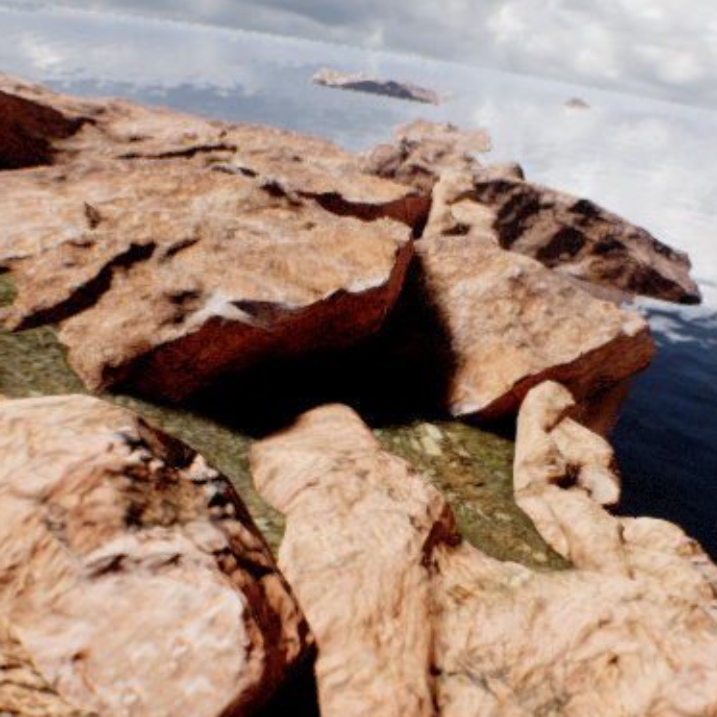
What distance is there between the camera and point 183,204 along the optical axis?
6193cm

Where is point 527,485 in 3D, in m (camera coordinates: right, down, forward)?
(11.82, 8.92, 41.41)

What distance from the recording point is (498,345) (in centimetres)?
5424

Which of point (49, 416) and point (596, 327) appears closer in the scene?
point (49, 416)

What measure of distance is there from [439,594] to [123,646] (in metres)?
14.0

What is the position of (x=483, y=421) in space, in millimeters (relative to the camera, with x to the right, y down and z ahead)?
(10441, 5417, 50129)

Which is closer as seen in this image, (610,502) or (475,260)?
(610,502)

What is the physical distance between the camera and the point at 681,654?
2242 cm

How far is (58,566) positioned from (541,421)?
3479 cm

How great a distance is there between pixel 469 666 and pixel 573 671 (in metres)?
4.12

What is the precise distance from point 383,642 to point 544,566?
15.4m

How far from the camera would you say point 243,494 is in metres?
32.4

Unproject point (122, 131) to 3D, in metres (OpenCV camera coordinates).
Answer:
(-29.81, -28.26, 84.07)

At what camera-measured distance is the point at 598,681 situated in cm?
2240

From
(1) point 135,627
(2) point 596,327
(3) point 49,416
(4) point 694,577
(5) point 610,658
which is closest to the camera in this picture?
(1) point 135,627

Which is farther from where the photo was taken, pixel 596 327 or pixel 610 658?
pixel 596 327

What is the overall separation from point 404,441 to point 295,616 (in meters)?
21.5

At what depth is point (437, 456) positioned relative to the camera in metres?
43.0

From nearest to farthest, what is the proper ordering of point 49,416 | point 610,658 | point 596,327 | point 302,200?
point 610,658
point 49,416
point 596,327
point 302,200

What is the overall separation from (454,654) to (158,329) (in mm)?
25339

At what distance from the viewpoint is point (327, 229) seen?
55.8 metres

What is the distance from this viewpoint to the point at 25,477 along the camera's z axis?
2247 cm

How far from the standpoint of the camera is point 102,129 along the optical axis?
273ft
